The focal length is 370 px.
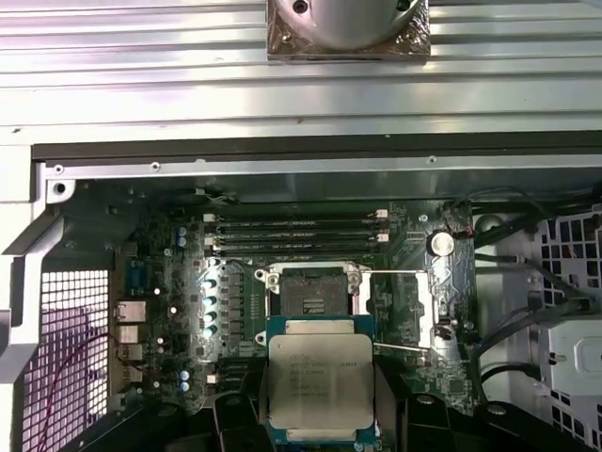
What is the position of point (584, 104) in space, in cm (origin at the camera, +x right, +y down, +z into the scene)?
(27.8, -12.3, 35.9)

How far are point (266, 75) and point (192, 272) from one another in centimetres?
20.5

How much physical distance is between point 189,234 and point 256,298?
0.269 ft

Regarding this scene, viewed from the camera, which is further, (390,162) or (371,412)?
(390,162)

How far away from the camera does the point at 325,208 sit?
33.3 cm

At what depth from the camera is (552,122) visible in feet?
1.178

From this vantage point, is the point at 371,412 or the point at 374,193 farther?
the point at 374,193

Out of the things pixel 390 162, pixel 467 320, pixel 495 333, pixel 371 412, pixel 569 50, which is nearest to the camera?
pixel 371 412

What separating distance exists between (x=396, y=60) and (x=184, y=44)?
213 mm

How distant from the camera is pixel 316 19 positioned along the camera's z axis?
13.18 inches

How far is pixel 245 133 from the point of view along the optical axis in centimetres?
36.5

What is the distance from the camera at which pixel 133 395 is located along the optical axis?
1.022 feet

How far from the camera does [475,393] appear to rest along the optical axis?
1.046 feet

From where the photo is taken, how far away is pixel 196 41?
1.228 ft

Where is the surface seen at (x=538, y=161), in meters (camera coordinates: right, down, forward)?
(0.119, -0.034, 0.184)

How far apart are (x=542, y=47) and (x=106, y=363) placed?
0.490m

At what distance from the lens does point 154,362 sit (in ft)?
1.059
